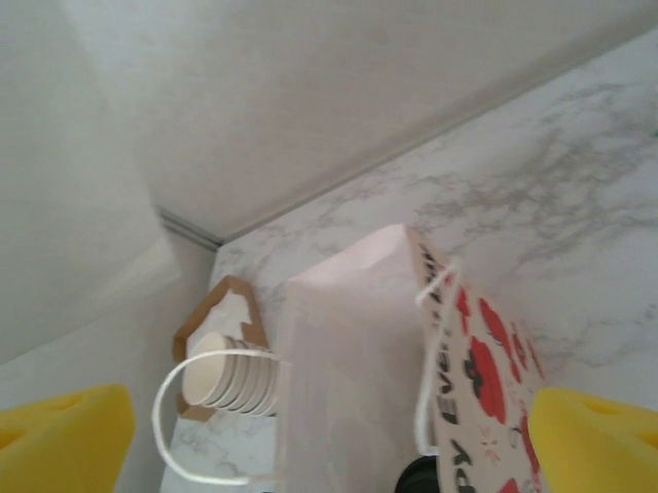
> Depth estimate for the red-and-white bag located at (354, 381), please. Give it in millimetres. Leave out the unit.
345
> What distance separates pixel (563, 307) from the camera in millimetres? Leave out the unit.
426
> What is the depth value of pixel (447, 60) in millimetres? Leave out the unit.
572
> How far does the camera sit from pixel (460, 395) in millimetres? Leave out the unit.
230
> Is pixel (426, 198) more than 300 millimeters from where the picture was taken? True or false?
true
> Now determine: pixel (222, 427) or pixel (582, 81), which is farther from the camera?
pixel (222, 427)
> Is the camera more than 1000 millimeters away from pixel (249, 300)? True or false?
false
